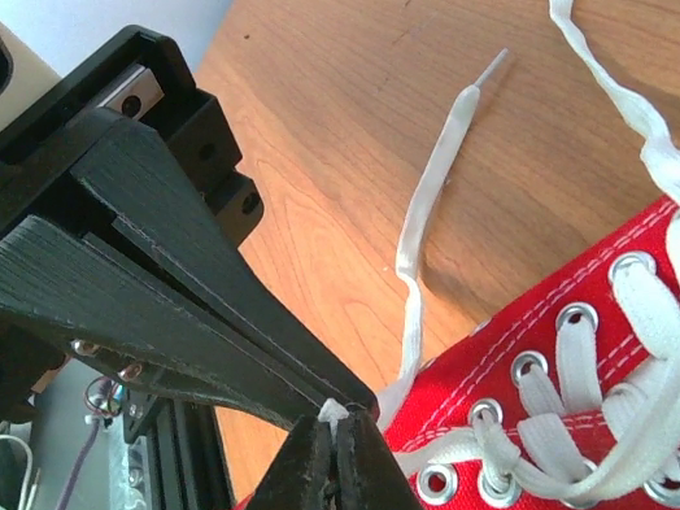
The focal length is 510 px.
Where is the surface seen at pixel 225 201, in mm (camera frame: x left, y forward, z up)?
(36, 158, 17)

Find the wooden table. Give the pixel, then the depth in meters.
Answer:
[341, 103], 0.319 meters

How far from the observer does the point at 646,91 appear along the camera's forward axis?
0.169m

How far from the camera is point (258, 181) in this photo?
1.236 feet

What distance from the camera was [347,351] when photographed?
24.5 cm

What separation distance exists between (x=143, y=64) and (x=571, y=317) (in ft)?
0.403

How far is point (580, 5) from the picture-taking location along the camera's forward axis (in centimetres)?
20.0

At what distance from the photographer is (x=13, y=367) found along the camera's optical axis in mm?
128

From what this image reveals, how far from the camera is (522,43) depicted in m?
0.218

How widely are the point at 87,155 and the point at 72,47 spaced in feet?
1.944

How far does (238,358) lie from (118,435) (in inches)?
16.20

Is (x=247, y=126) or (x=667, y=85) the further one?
(x=247, y=126)

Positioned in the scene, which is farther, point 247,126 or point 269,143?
point 247,126

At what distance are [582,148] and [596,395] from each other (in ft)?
0.347

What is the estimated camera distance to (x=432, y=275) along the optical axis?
0.218 meters

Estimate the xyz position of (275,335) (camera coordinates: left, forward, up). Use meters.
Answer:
(0.012, 0.099, -0.016)

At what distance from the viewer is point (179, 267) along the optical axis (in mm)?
98

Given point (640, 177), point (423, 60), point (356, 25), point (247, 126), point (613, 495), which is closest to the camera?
point (613, 495)
